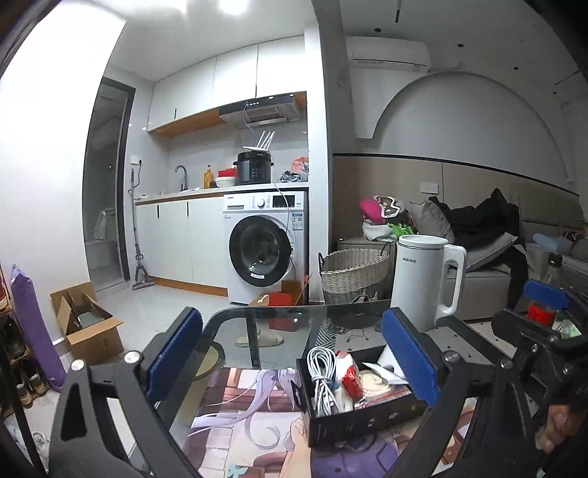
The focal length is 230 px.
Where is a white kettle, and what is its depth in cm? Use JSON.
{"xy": [423, 257], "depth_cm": 43.9}
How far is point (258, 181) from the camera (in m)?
1.602
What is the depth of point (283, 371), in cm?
36.5
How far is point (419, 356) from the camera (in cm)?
7.3
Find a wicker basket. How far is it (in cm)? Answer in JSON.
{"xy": [352, 274], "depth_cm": 118.2}
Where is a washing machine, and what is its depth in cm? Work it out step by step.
Pixel: (266, 236)
Edges: (226, 249), (307, 244)
Size in the image = √((307 - 226)² + (249 - 244)²) = 81 px
Physical size ≈ 57.4 cm
Depth = focal length · physical size / size in the image = 230 · 57.4 / 81 = 163.0 cm
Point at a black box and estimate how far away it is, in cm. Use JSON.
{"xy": [323, 430], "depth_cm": 19.5}
